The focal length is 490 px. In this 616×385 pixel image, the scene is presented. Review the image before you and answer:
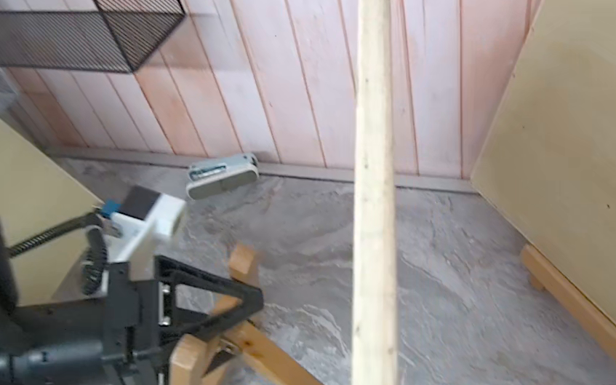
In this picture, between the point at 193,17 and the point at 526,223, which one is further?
the point at 193,17

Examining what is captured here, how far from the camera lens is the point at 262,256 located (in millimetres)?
670

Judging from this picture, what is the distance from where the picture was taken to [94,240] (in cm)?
38.0

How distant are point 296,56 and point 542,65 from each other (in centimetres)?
30.9

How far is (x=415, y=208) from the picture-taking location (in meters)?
0.651

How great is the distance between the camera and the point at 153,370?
336 mm

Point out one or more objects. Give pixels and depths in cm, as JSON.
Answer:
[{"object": "wooden ledge", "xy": [607, 336], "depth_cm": 43.1}]

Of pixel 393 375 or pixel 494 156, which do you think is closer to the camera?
pixel 393 375

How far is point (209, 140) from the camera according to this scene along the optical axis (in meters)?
0.805

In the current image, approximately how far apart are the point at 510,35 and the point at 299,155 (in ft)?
1.177

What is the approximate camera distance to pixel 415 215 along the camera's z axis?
644 millimetres

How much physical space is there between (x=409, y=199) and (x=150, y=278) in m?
0.384

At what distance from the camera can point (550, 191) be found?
0.472m

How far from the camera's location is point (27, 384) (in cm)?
33.2

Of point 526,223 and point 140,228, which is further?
point 526,223

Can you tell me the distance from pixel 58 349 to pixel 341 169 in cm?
46.9

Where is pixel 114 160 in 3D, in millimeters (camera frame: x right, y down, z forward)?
(-319, -53, 882)

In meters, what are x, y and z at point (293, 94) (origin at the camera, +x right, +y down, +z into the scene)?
(-0.017, -0.128, 0.680)
